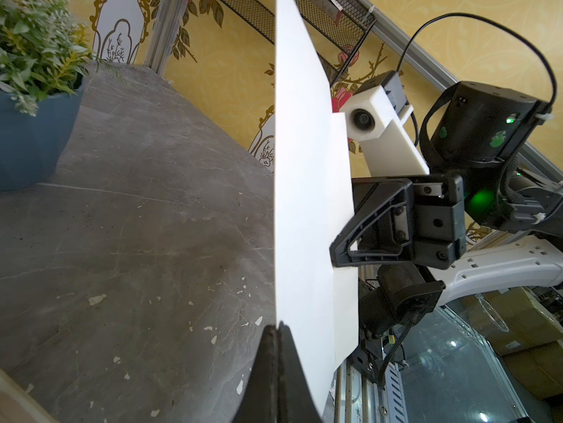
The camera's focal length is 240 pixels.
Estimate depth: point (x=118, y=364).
21.0 centimetres.
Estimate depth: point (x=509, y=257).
37.2 centimetres.
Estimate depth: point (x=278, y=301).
8.8 centimetres.
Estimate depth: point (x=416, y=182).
19.6 centimetres.
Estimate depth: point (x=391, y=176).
20.6 centimetres.
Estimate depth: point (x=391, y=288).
39.5 centimetres.
